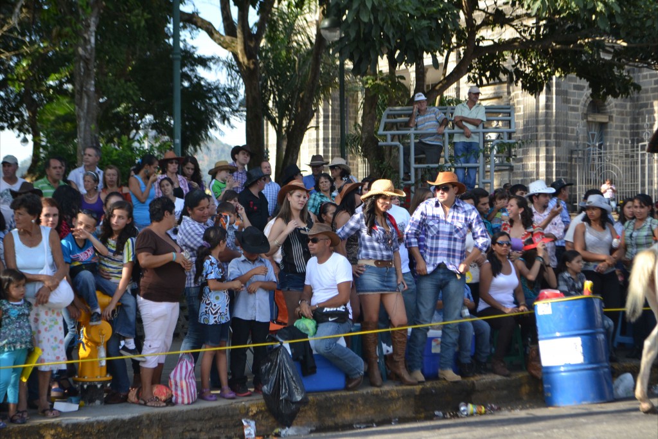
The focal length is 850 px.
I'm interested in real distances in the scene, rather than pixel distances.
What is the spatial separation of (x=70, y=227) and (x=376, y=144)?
8249 mm

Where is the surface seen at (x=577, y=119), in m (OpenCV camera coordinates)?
(8.11, -3.25, 27.73)

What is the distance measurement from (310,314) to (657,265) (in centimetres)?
341

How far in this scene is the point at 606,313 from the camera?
1068 cm

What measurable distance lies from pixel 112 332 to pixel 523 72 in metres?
12.7

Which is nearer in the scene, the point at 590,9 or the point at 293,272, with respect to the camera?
the point at 293,272

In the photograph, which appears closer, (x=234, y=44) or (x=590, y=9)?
(x=590, y=9)

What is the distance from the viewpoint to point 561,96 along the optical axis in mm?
27359

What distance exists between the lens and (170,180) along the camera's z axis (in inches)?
418

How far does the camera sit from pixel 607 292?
10594 millimetres

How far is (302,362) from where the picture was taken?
8078 mm

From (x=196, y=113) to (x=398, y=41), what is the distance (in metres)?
13.7

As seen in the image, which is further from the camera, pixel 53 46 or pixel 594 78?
pixel 594 78

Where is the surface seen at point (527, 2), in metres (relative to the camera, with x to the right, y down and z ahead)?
(3.14, -3.42, 13.39)

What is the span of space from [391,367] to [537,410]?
5.21 ft

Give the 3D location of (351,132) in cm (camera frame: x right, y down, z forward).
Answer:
(83, -327, 3175)

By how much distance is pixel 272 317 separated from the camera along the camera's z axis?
368 inches

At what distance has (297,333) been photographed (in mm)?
7984

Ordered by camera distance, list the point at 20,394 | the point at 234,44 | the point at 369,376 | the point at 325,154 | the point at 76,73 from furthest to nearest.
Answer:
the point at 325,154 → the point at 234,44 → the point at 76,73 → the point at 369,376 → the point at 20,394

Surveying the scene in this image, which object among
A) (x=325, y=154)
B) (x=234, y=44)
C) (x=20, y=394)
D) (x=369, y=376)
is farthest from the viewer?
(x=325, y=154)

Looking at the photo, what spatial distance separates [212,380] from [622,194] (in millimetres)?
17584

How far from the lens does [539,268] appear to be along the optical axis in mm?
10062

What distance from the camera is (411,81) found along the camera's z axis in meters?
29.6
